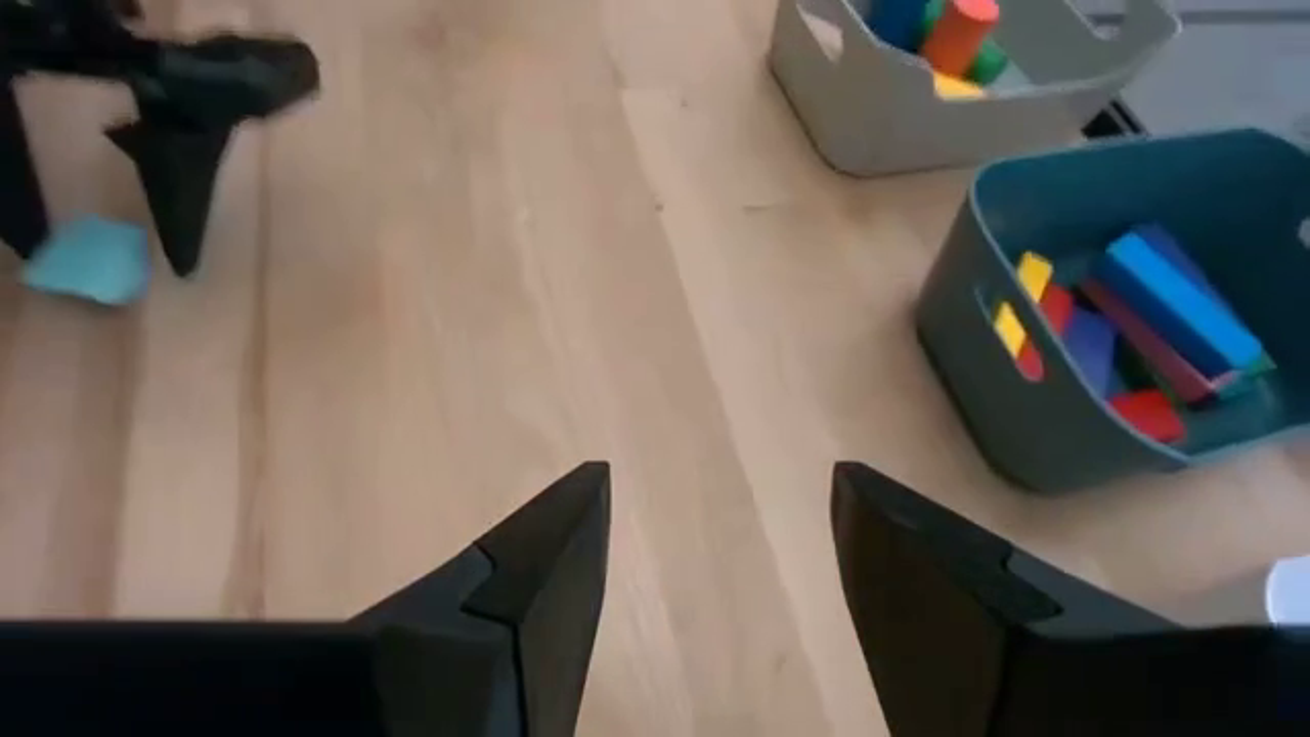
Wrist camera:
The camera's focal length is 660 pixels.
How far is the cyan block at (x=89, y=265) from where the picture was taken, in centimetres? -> 26.6 cm
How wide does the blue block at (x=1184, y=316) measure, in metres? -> 0.027 m
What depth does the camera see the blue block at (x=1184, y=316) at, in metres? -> 0.296 m
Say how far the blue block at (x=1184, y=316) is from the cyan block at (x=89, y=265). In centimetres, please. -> 47.1 cm
